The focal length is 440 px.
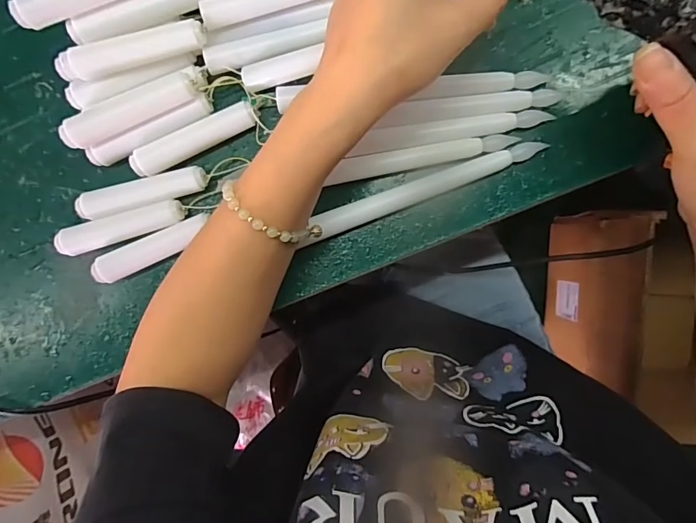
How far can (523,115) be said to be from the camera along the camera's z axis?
28.2 cm

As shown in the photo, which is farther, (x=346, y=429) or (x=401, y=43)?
(x=346, y=429)

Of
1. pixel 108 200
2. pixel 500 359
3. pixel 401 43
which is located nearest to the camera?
pixel 401 43

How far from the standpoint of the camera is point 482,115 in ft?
0.93

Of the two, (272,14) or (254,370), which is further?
(254,370)

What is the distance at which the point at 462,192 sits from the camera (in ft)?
0.98

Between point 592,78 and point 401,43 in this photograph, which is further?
point 592,78

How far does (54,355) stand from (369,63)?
31.3cm

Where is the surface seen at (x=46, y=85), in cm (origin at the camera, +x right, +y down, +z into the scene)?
(-21.5, -12.5, 31.7)

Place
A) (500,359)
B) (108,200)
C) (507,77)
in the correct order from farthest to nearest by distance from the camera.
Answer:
1. (500,359)
2. (108,200)
3. (507,77)

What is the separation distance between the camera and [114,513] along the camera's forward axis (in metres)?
0.21

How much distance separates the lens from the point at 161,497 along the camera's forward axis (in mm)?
214

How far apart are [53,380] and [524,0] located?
425 millimetres

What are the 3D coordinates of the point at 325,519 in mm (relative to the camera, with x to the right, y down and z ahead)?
(-12, 132, 228)

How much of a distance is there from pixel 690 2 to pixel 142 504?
1.090 feet

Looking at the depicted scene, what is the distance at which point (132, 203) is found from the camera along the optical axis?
30.8cm

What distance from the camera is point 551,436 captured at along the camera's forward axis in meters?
0.34

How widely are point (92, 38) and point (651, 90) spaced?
1.049 feet

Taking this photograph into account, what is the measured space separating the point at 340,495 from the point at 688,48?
27.7 centimetres

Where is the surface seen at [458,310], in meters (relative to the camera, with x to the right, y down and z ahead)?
(0.122, 0.054, 0.490)

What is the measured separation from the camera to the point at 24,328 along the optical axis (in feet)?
1.10

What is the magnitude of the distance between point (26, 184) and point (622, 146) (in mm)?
411

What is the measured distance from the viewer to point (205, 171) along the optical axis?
1.005ft
